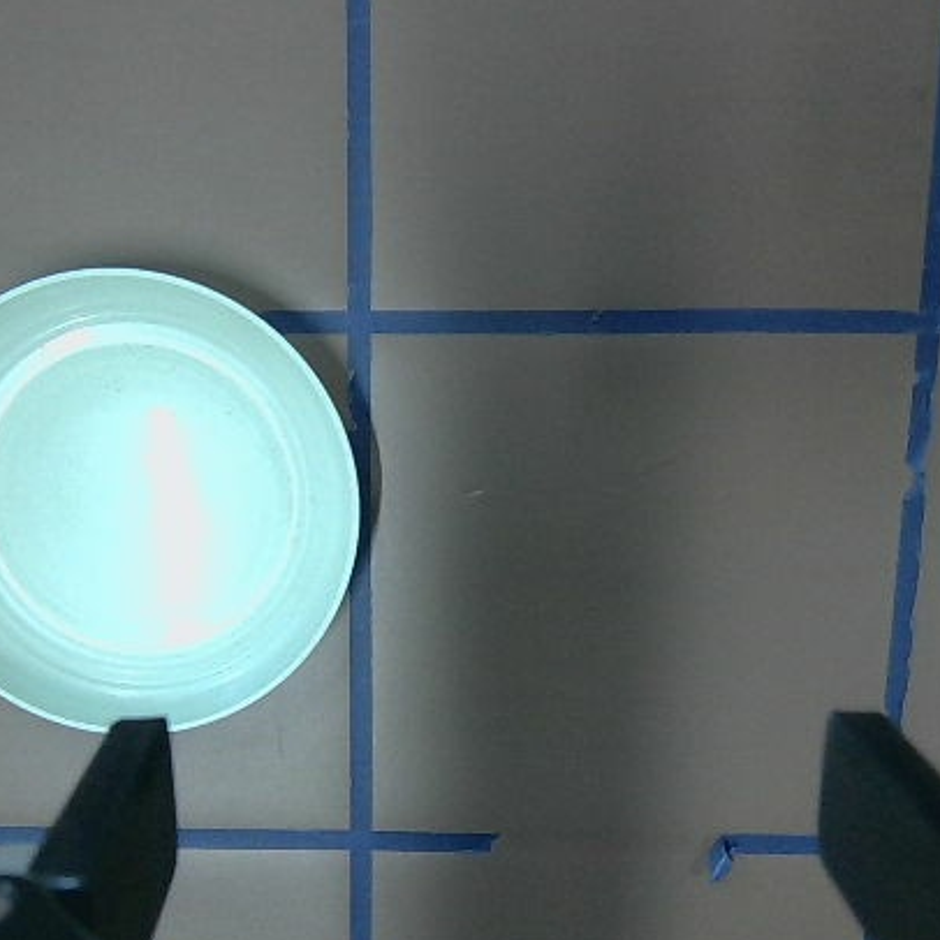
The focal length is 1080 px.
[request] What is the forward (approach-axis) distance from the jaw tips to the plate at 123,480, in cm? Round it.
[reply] 31
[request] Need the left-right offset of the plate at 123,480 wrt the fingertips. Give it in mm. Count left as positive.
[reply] 145
